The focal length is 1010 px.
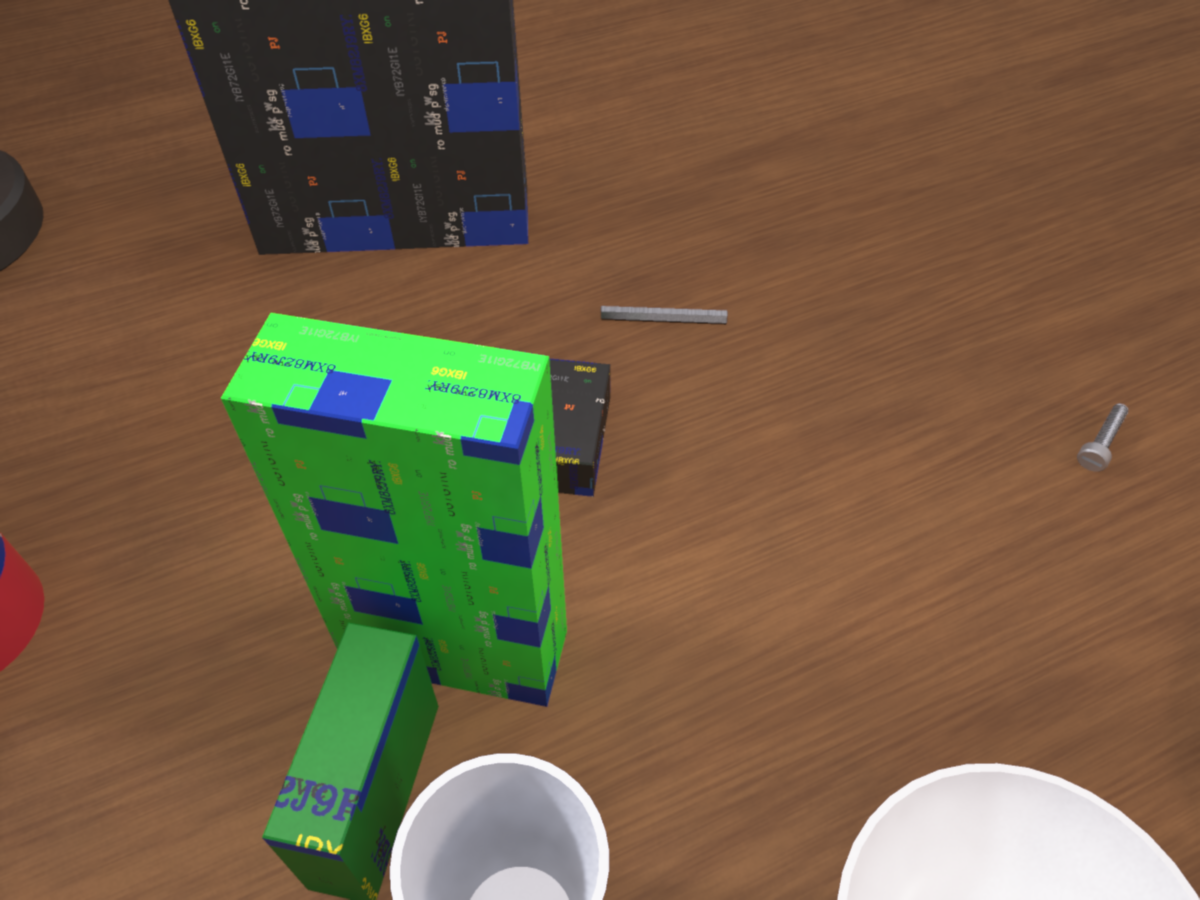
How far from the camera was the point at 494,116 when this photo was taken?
0.56 meters

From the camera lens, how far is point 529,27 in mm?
797

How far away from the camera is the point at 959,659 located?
46.3 centimetres

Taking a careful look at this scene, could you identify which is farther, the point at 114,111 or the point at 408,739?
the point at 114,111

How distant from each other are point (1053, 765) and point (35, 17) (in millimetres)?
891

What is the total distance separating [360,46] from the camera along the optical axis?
1.731ft

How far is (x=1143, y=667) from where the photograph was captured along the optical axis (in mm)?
460

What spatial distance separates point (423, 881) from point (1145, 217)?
1.951 ft

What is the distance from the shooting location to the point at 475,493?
0.33 meters

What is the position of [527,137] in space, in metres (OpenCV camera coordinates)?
(-0.051, -0.219, 0.709)

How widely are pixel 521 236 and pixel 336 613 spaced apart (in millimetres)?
301

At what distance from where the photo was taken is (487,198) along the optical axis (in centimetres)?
60.9

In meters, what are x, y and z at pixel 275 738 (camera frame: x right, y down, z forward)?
(-0.142, 0.126, 0.442)

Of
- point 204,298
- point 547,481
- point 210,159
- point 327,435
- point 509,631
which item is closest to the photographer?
point 327,435

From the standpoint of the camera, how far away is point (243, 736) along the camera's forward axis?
442mm

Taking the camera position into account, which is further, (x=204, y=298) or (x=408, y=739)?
(x=204, y=298)

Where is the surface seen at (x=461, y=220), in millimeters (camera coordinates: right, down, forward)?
(-85, -141, 621)

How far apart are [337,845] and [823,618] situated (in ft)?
0.79

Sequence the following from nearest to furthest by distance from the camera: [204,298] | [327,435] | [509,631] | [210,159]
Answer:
[327,435] → [509,631] → [204,298] → [210,159]

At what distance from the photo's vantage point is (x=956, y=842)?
15.83 inches

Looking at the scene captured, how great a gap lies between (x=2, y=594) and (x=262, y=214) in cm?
26.9

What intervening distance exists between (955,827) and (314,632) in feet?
0.96
